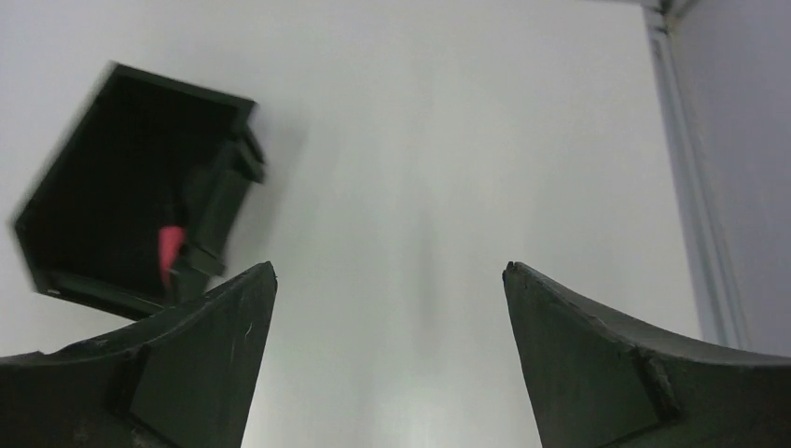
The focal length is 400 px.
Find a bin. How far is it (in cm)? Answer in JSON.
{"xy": [75, 196], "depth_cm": 29.4}
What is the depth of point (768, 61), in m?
0.380
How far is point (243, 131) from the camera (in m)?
0.298
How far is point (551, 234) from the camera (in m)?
0.373
